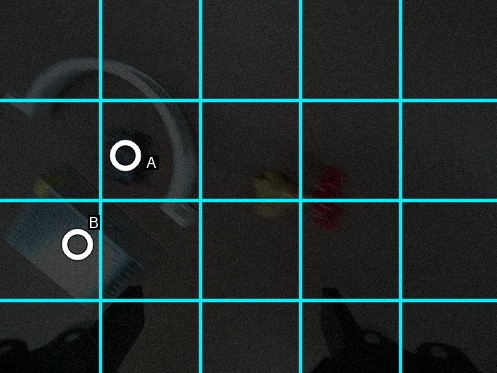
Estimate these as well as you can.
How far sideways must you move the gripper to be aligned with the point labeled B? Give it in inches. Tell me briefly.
About 6.4 inches left.
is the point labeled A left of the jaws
yep
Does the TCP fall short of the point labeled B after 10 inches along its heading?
nope
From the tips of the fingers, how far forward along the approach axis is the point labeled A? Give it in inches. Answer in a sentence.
The point labeled A is 4.3 inches ahead.
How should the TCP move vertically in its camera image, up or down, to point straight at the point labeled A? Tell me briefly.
Looks like up.
